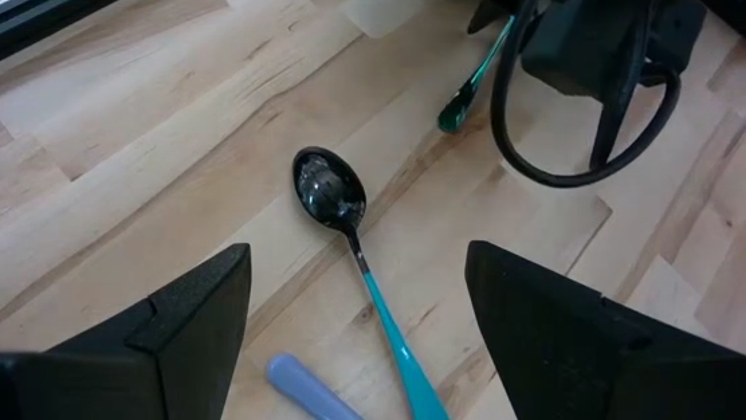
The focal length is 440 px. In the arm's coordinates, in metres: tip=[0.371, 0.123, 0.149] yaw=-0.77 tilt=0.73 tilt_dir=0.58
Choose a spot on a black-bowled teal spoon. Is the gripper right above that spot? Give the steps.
Black-bowled teal spoon: pixel (350, 227)
Going straight down, the gripper lands at: (285, 311)
Error right in the picture ≈ 0.038 m
Error up in the picture ≈ 0.050 m
Picture right, in the arm's axes = (cos(yaw), sin(yaw)) = (cos(-0.77), sin(-0.77)) = (0.718, -0.696)
Picture up, in the arm's axes = (-sin(yaw), cos(yaw)) = (0.696, 0.718)
Move = error right * picture right + error up * picture up = 0.038 * (0.718, -0.696) + 0.050 * (0.696, 0.718) = (0.062, 0.009) m
Goal = tip + move = (0.371, 0.123) + (0.062, 0.009) = (0.433, 0.132) m
Distance to move = sqrt(0.062^2 + 0.009^2) = 0.063 m
Lined up (within 0.02 m)? 0.063 >= 0.02, so no
